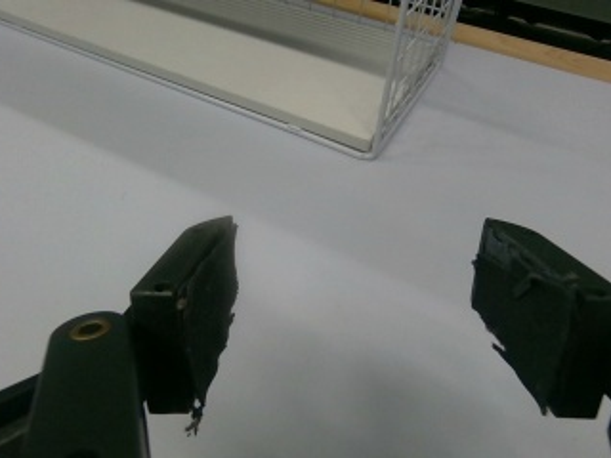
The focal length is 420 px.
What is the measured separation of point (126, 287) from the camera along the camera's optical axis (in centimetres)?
20.7

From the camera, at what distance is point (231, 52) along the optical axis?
0.33 metres

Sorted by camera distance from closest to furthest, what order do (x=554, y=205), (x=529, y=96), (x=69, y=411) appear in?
1. (x=69, y=411)
2. (x=554, y=205)
3. (x=529, y=96)

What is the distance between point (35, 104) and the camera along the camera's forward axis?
302mm

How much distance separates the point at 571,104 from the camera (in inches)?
13.14

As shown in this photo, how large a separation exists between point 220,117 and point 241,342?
173 mm

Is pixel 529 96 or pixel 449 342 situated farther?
pixel 529 96

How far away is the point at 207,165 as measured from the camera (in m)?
0.27

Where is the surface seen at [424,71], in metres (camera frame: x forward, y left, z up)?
(0.332, -0.096, 0.127)

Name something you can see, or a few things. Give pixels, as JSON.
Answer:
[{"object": "white wire rack", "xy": [405, 77]}]

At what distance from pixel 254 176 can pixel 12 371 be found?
157mm

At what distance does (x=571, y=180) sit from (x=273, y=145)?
0.20 meters

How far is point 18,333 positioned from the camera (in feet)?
0.62

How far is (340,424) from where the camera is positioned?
0.17 meters

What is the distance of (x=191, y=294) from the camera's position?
0.07m

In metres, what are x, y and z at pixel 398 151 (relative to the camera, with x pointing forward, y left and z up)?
(0.282, -0.063, 0.053)

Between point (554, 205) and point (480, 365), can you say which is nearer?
point (480, 365)

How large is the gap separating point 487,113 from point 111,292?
0.29 meters
